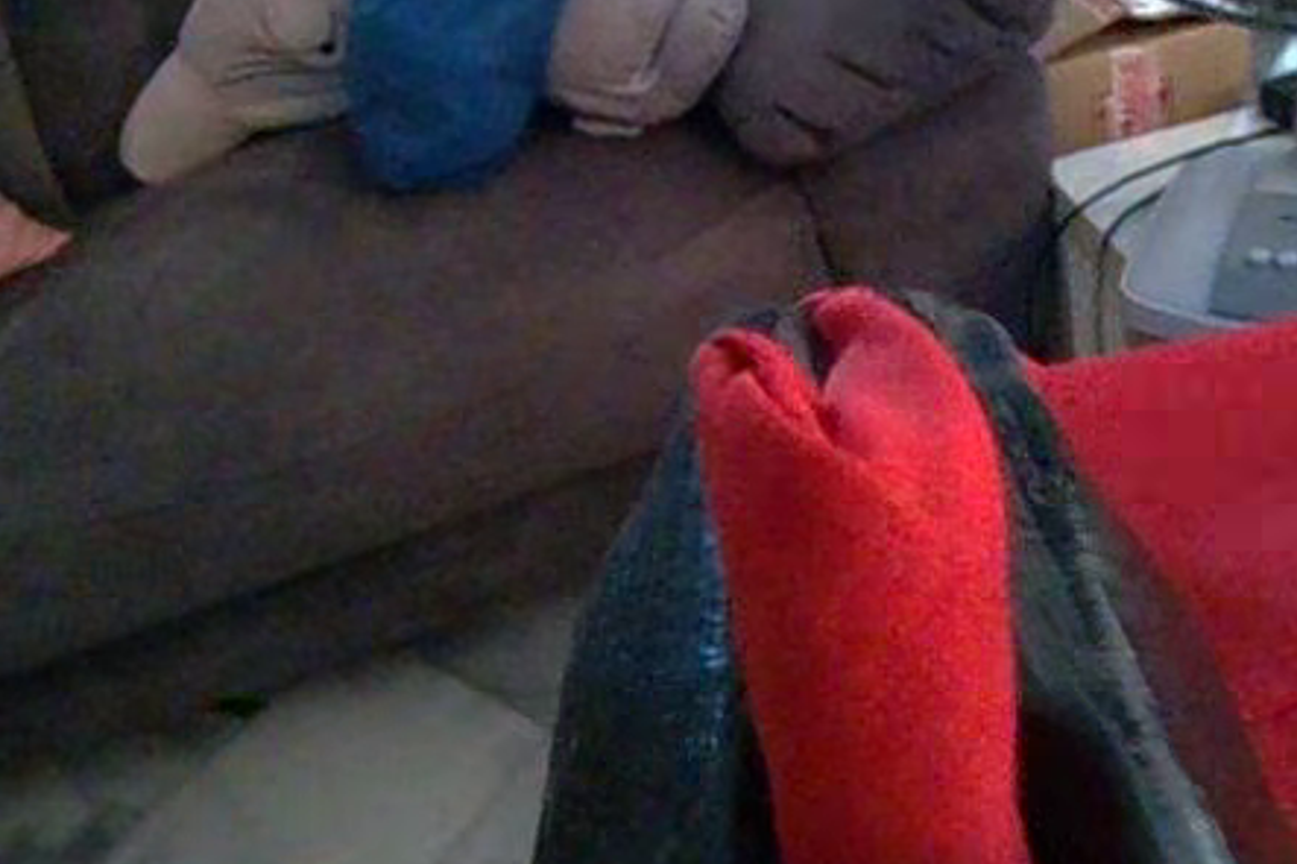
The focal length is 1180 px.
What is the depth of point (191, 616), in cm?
93.0
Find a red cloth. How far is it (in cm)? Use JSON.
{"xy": [853, 490], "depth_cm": 6.0}
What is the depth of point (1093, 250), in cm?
93.6
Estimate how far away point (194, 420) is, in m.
0.863
